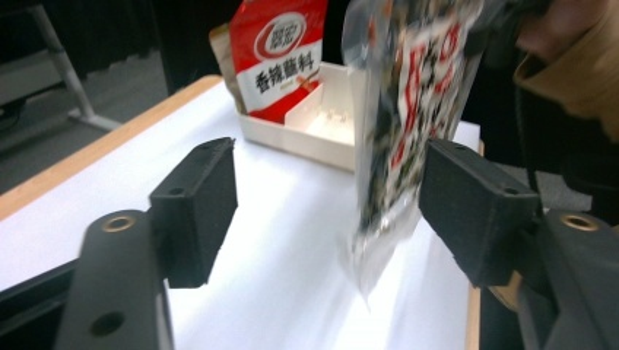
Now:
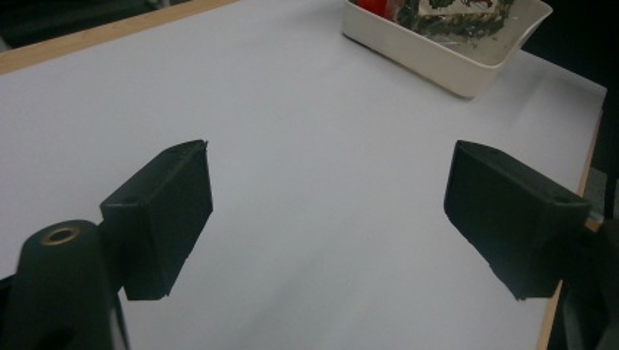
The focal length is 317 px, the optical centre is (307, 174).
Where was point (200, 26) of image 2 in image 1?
[108, 169]
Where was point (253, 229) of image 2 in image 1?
out of view
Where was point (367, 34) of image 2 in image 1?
[265, 137]
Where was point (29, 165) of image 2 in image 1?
out of view
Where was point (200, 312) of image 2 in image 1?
out of view
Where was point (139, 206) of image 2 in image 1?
on the gripper
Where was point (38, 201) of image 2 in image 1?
out of view
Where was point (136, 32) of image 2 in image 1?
[43, 192]
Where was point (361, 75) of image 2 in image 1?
[267, 177]
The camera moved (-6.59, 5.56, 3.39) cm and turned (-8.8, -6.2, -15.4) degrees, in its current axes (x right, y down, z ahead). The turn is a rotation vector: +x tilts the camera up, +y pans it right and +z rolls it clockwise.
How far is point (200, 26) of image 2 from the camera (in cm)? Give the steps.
In image 1: (108, 169)
Lens distortion: small
Corrected for the turn = (108, 169) rotated by (8.8, 6.2, 15.4) degrees = (163, 75)
Parallax in y = 75 − 26 = 49 px
Pixels from centre = 75 − 174 = -99 px
Depth = (focal length × move down − pixels from centre × move ahead) ÷ parallax = (317 × 5.56 − (-99) × 3.39) ÷ 49 = (1762.52 − (-335.61)) ÷ 49 = 2098.13 ÷ 49 = 42.8 cm
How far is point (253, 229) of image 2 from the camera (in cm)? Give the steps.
In image 1: out of view, so can't triangulate
Depth by eye ≈ 24.1 cm
